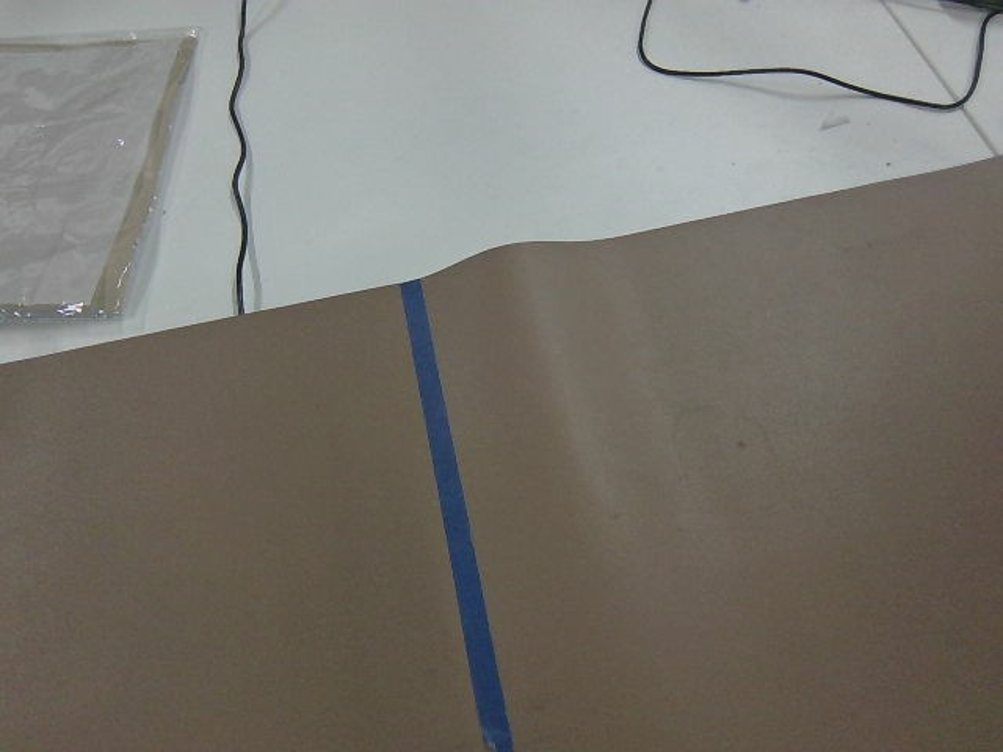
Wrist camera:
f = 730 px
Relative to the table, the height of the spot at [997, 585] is 10.4 centimeters.
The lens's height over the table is 38.6 centimeters.
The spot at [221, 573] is 10.3 centimeters above the table.
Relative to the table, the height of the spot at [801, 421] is 10.4 centimeters.
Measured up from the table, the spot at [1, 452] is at 10.3 centimeters.
